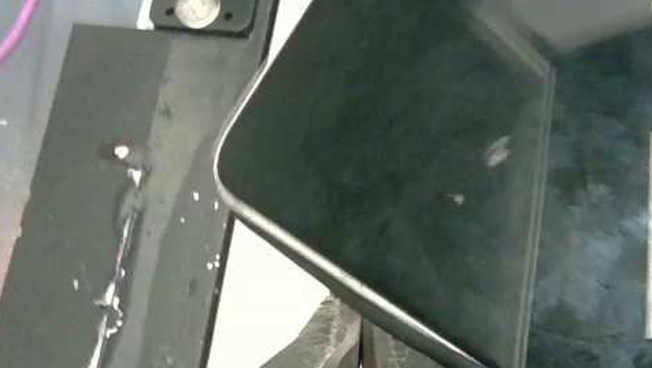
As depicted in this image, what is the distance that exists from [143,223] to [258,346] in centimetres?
10.5

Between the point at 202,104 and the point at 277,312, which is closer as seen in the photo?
the point at 277,312

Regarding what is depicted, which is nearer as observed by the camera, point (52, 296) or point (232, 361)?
point (232, 361)

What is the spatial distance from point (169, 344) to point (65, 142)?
0.149 m

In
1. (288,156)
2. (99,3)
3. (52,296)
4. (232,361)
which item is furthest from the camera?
(99,3)

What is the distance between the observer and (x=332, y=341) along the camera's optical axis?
107mm

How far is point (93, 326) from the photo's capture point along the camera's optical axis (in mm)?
357

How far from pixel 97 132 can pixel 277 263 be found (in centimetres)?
14.7

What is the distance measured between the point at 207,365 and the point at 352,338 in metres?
0.257

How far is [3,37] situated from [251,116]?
1.280ft

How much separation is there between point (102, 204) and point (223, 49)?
0.125 metres

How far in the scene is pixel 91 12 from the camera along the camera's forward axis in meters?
0.426

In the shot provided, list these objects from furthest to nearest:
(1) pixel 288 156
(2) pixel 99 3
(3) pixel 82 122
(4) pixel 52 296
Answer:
1. (2) pixel 99 3
2. (3) pixel 82 122
3. (4) pixel 52 296
4. (1) pixel 288 156

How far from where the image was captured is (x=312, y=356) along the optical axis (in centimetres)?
9.8

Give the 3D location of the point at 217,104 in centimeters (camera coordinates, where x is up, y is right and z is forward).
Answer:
(5.0, -6.8, 39.0)

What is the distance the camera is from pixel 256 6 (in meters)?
0.404

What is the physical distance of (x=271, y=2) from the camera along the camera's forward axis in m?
0.406

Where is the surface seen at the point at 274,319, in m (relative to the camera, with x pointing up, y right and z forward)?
(-0.079, -0.029, 0.344)

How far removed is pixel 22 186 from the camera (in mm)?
394

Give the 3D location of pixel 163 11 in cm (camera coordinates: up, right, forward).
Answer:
(11.3, -10.6, 41.2)

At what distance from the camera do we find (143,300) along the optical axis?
0.358 metres

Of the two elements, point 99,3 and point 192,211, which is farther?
point 99,3

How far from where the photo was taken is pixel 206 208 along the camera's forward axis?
370 mm
